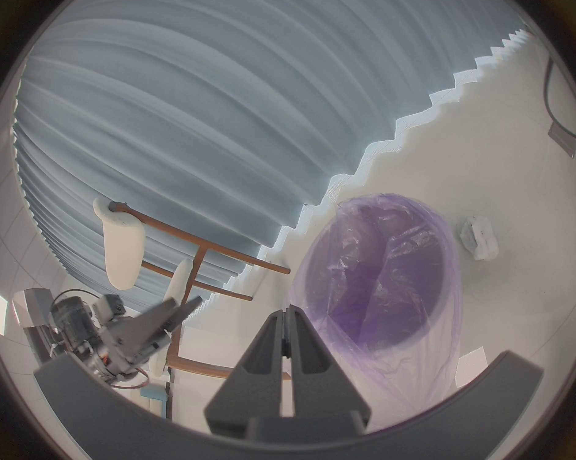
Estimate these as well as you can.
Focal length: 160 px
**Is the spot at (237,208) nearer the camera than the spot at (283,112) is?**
nope

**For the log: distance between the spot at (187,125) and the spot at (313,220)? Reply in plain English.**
Close to 25.5 in.

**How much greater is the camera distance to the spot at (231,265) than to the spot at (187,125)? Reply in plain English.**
It's 22.2 in farther away.

